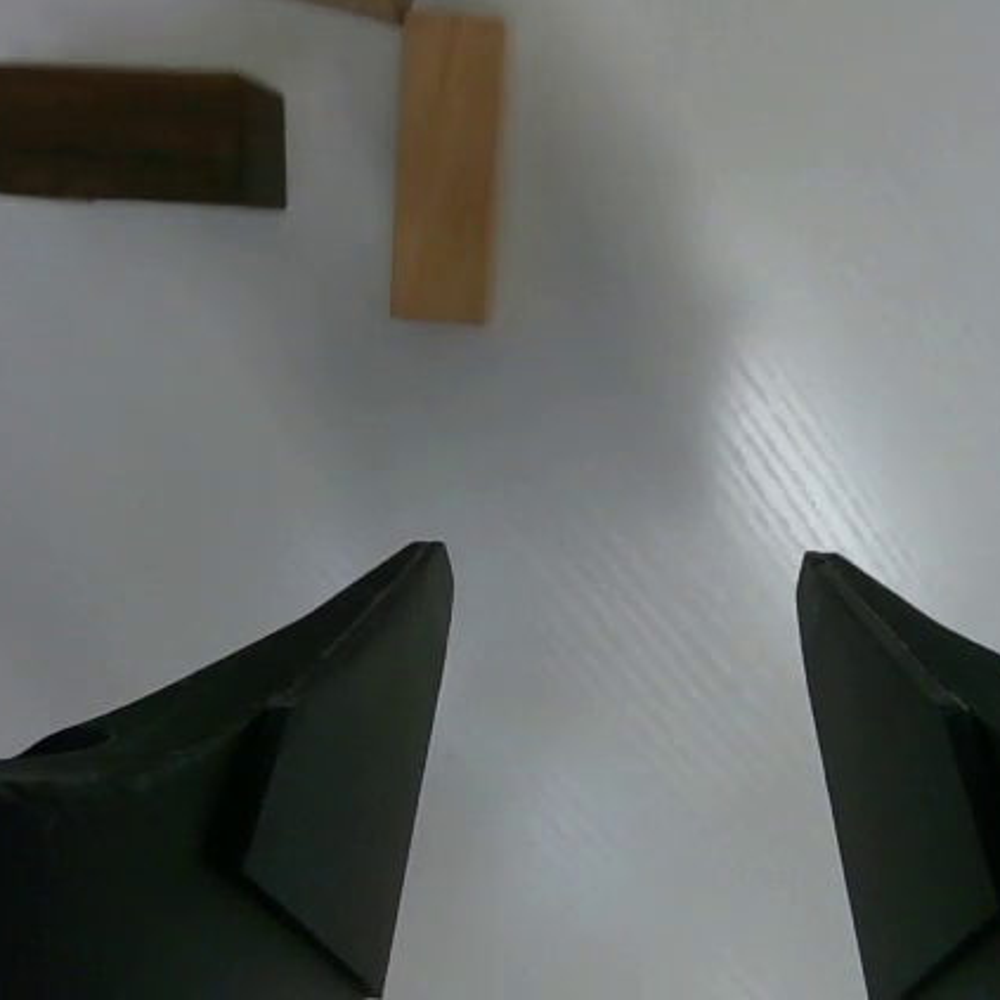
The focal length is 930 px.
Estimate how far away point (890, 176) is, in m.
0.244
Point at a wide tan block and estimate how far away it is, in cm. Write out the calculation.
Location: (452, 53)
Opposite edges: (441, 319), (456, 17)
Size in the image = √((456 − 441)² + (319 − 17)²) = 302 px
Physical size ≈ 7.2 cm
Distance from the camera = focal length × physical size / size in the image = 930 × 7.2 / 302 = 22.2 cm
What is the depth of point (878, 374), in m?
0.254
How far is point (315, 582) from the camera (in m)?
0.260
